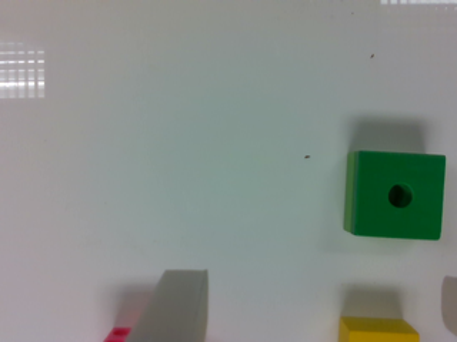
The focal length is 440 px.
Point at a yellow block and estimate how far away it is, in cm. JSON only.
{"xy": [377, 329], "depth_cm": 31.1}
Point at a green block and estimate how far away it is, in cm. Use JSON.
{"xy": [394, 194], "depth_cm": 31.9}
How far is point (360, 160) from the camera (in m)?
0.30
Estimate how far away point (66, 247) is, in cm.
33.2
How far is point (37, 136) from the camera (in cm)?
33.1
